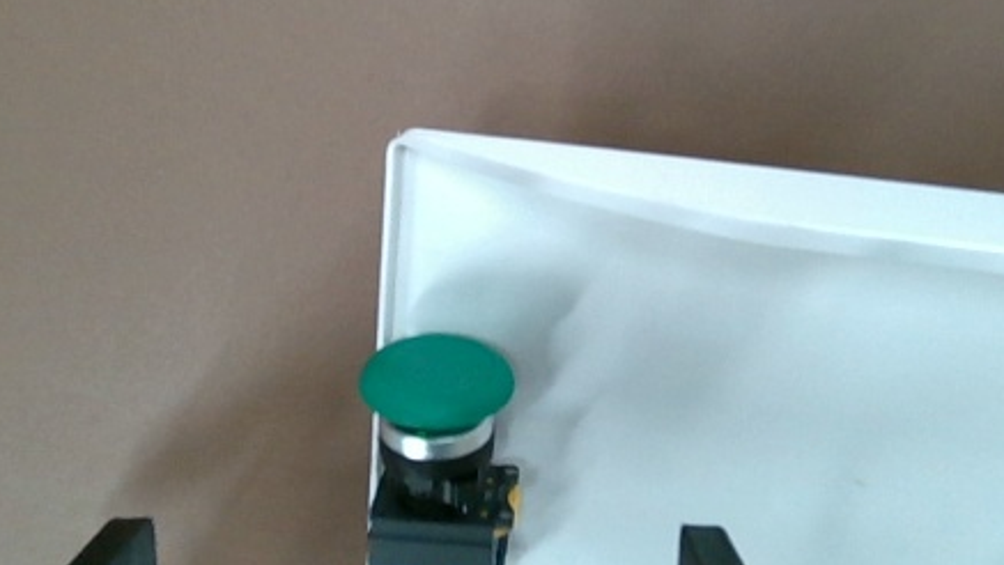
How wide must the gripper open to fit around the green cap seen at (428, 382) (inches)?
Just about 1.1 in.
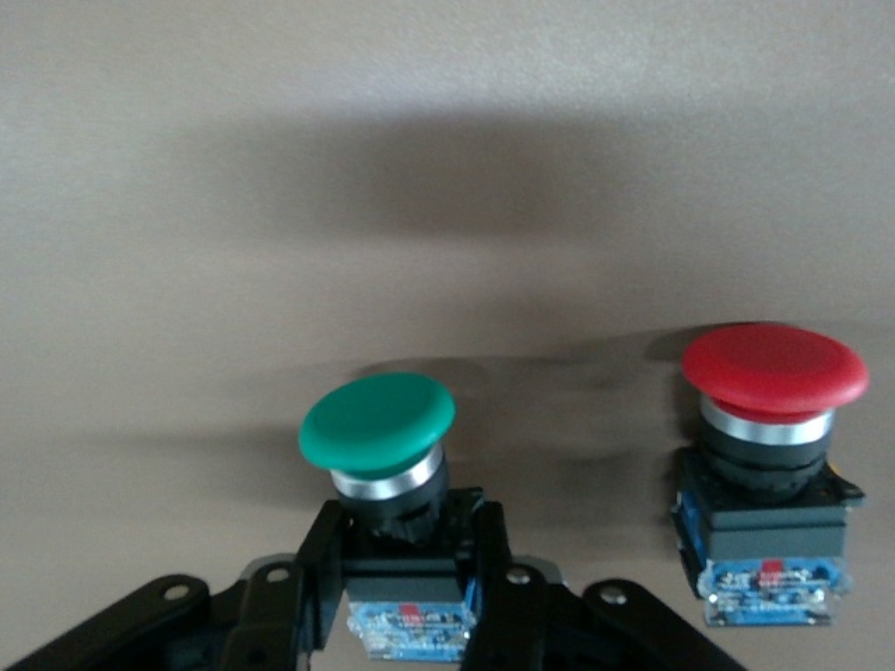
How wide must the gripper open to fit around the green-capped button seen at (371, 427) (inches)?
Just about 1.4 in.
